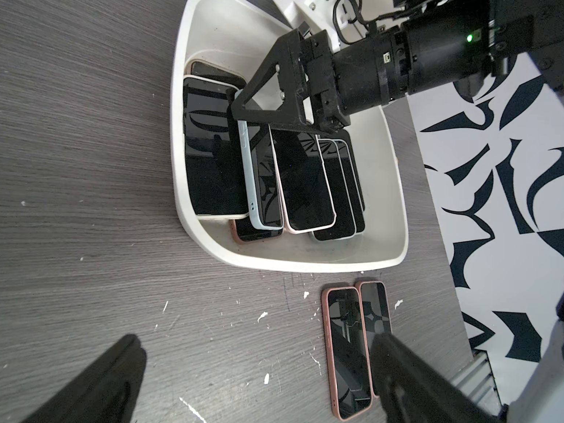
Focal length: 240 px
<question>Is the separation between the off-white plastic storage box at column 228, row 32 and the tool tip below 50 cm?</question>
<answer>yes</answer>
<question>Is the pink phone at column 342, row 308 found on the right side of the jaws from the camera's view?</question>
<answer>yes</answer>
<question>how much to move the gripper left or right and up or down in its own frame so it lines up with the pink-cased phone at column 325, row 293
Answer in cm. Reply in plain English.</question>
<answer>The in-plane displacement from the gripper axis to the pink-cased phone at column 325, row 293 amounts to 10.1 cm to the right and 16.0 cm down.</answer>
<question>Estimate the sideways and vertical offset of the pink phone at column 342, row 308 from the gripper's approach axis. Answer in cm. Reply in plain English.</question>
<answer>The sideways and vertical offset from the gripper's axis to the pink phone at column 342, row 308 is 12.9 cm to the right and 18.7 cm down.</answer>
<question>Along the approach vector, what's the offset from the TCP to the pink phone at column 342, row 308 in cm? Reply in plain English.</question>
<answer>Depth-wise, along the approach, the pink phone at column 342, row 308 lies in front of the fingers by 19.1 cm.</answer>
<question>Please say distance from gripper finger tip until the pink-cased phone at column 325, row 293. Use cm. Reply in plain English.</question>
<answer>The gap from the gripper tips to the pink-cased phone at column 325, row 293 is around 26.9 cm.</answer>
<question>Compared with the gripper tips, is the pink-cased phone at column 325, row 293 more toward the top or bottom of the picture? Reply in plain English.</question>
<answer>The pink-cased phone at column 325, row 293 is nearer the top of the picture than the gripper tips.</answer>
